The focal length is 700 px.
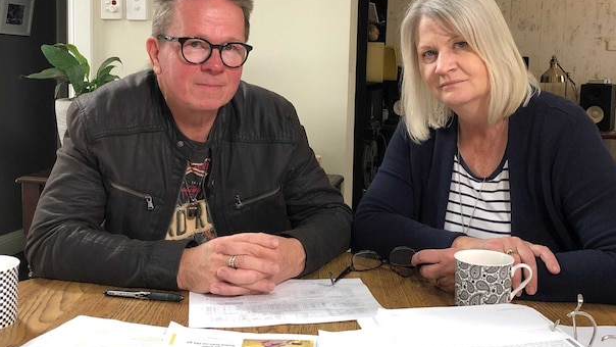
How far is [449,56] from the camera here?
5.09 ft

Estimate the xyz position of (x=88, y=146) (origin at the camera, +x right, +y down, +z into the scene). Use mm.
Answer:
(-469, -58, 1509)

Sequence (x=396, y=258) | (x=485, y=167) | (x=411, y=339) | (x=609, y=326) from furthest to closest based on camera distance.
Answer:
1. (x=485, y=167)
2. (x=396, y=258)
3. (x=609, y=326)
4. (x=411, y=339)

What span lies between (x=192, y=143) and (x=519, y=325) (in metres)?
0.88

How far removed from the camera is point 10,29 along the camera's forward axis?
13.6ft

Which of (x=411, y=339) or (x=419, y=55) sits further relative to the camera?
(x=419, y=55)

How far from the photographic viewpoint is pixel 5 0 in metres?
4.05

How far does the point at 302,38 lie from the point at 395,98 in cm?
242

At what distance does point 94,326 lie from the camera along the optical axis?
1046mm

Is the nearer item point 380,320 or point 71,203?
point 380,320

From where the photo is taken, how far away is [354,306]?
1150mm

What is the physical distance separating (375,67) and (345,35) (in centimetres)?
139

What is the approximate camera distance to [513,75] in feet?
5.04

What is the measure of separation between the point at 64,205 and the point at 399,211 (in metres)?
0.74

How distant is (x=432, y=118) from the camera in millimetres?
1705

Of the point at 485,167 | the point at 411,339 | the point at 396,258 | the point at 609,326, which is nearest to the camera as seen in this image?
the point at 411,339

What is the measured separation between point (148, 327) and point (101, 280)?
0.84ft

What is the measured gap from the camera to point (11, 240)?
431cm

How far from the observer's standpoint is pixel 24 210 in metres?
2.56

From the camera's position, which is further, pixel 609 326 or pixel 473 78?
pixel 473 78

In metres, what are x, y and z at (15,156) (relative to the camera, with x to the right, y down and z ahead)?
(-1.77, -0.10, 4.30)

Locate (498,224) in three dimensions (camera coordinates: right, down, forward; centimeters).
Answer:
(43, 11, 157)

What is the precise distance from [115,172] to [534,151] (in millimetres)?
901
